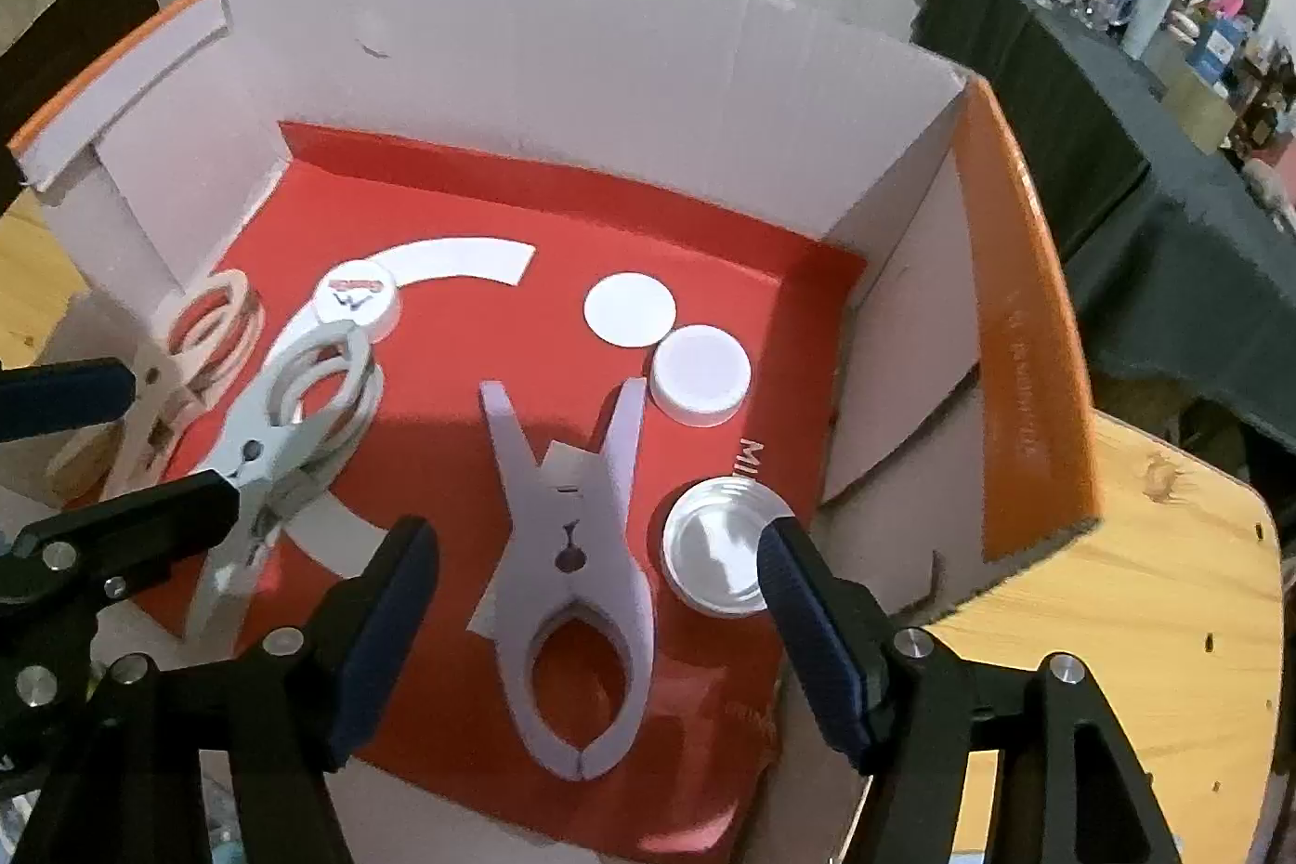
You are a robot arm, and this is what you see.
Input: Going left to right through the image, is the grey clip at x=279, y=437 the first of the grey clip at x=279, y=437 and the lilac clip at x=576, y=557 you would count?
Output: Yes
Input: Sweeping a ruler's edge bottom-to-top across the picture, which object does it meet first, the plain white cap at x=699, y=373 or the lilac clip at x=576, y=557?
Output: The lilac clip
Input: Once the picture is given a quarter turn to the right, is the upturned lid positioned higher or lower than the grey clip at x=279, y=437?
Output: Lower
